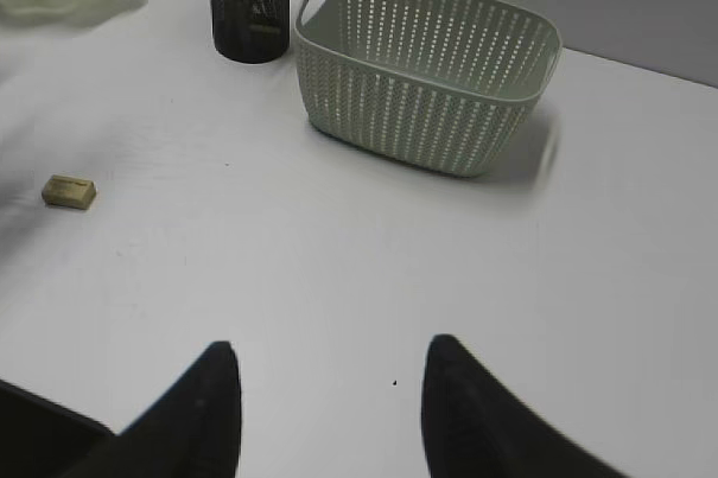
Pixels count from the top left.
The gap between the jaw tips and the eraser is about 38.6 cm.
